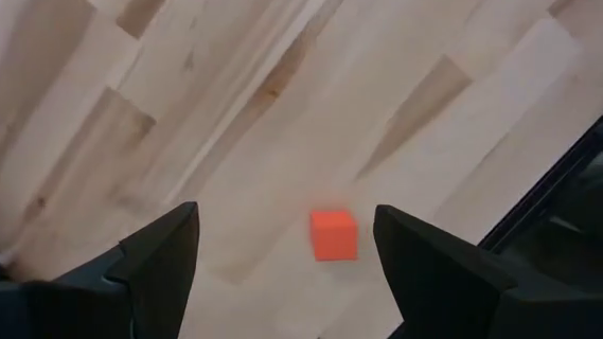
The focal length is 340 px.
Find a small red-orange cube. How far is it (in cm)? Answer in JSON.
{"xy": [333, 234], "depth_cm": 24.8}
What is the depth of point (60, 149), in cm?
25.5
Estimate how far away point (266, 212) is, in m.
0.275
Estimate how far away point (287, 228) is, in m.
0.279
